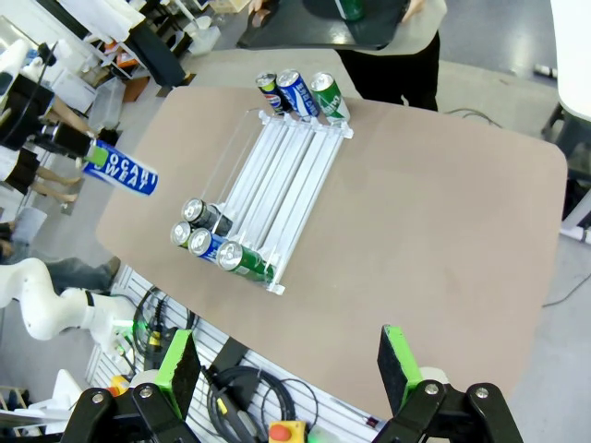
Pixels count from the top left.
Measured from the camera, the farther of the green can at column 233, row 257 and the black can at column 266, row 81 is the black can.
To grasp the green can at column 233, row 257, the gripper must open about 5cm.
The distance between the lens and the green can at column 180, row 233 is 64cm.
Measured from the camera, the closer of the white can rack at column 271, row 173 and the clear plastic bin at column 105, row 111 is the white can rack.
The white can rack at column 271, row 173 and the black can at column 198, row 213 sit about 20cm from each other.
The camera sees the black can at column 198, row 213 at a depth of 64cm.
